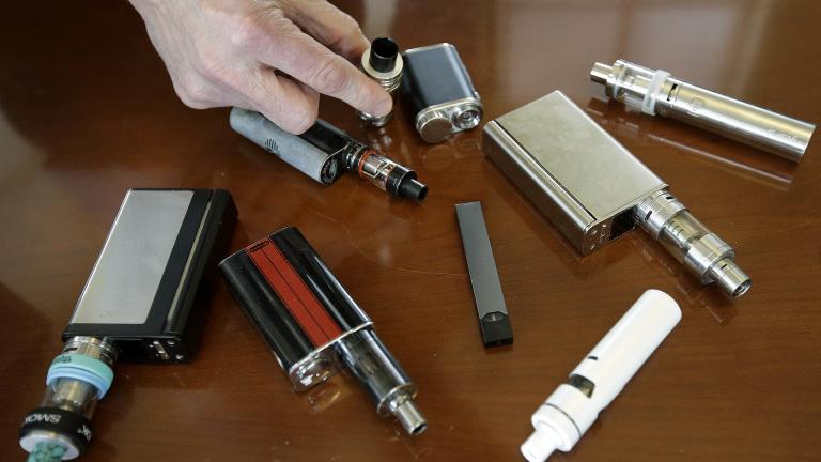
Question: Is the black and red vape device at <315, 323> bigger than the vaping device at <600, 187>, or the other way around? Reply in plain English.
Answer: The vaping device.

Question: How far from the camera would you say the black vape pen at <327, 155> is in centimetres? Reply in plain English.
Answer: The depth is 61.4 centimeters.

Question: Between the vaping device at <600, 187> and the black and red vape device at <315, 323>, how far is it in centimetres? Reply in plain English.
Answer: Close to 16.6 centimeters.

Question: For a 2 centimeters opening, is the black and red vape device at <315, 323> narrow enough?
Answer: no

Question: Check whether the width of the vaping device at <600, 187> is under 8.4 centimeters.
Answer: yes

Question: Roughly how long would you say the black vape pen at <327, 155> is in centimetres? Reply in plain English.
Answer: I'd guess 11.6 centimeters.

